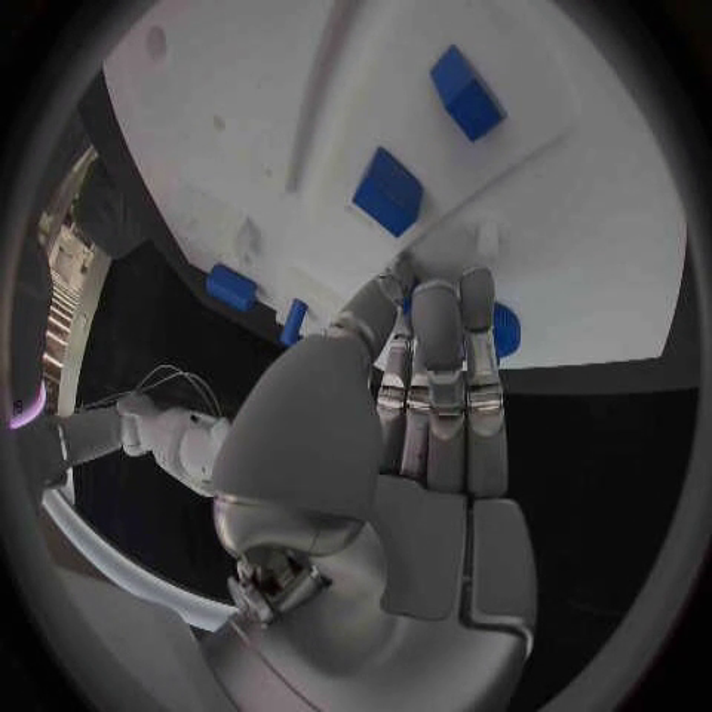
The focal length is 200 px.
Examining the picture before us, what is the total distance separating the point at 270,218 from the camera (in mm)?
122

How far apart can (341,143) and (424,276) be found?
0.258 ft

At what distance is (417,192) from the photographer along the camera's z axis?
64mm

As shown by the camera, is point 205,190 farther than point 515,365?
No

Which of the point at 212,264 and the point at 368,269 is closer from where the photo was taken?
the point at 368,269

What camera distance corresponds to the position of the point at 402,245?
0.326 feet

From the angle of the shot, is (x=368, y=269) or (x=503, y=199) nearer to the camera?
(x=503, y=199)

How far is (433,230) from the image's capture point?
89 mm

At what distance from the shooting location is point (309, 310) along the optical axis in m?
0.214

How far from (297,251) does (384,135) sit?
0.108 metres

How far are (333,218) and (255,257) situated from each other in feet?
0.374

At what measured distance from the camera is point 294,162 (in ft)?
0.243

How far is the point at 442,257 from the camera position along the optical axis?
0.101 m

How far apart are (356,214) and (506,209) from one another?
0.231 feet

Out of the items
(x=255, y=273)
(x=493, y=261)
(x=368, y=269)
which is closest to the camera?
(x=493, y=261)

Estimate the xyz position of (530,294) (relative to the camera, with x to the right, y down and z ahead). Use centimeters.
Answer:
(10.2, -3.0, 9.4)

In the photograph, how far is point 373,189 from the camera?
0.057 metres

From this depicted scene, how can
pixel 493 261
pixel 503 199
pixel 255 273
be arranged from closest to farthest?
pixel 503 199, pixel 493 261, pixel 255 273

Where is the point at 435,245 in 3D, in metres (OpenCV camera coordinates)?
(0.040, -0.047, 0.096)

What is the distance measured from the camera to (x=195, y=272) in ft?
1.027

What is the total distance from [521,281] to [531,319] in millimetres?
38

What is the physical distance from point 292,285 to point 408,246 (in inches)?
4.58

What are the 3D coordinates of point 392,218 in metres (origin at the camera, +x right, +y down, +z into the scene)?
(0.011, -0.039, 0.065)
